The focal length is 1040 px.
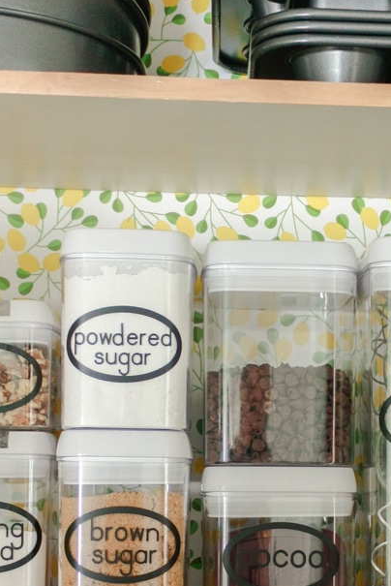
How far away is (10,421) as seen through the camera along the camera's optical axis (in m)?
1.05

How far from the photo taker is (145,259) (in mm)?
1035

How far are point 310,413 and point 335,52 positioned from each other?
0.34 m

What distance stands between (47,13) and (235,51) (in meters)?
0.27

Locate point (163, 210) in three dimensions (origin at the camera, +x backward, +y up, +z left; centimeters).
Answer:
(-126, 9, 4)

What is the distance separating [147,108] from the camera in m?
0.96

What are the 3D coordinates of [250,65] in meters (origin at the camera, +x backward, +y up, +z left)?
(-1.04, 0.22, -0.05)

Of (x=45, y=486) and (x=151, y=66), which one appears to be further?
(x=151, y=66)

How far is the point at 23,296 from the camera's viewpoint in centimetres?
124

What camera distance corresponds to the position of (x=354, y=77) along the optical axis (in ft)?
3.24

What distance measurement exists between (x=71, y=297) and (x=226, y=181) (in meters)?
0.26

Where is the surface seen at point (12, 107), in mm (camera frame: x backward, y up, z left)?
(-975, 163, 164)

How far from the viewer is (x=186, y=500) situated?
3.30 feet

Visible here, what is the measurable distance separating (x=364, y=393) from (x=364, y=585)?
0.65ft

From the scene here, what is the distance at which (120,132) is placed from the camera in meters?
1.03

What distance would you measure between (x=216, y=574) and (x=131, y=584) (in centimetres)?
9

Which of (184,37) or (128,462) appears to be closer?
(128,462)

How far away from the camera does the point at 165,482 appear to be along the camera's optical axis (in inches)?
39.2

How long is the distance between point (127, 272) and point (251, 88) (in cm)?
22

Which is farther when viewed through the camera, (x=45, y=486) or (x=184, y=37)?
(x=184, y=37)

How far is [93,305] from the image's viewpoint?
1024 millimetres
